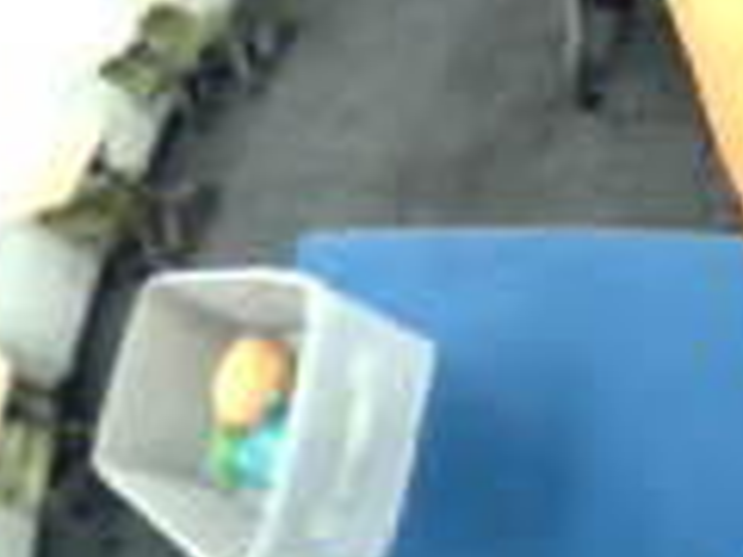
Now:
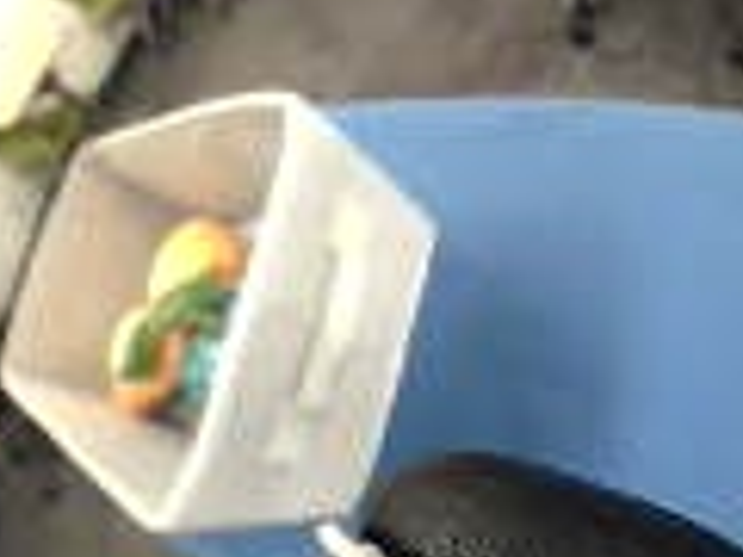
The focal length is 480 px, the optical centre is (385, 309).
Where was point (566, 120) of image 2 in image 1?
[538, 252]
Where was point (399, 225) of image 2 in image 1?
[401, 363]
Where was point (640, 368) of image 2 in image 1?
[591, 462]
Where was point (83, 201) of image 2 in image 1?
[156, 322]
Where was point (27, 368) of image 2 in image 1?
[122, 458]
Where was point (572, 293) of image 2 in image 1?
[540, 402]
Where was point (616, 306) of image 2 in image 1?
[573, 412]
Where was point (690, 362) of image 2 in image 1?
[629, 457]
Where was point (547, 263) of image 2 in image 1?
[522, 377]
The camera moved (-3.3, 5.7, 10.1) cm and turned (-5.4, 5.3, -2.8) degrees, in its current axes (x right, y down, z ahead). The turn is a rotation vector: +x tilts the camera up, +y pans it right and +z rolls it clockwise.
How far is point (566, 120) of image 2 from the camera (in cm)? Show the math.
In image 1: (538, 252)
Lens distortion: too large to triangulate
Depth by eye ~ 34.2 cm
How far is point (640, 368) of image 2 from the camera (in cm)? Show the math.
In image 1: (591, 462)
Lens distortion: too large to triangulate
Depth by eye ~ 26.9 cm
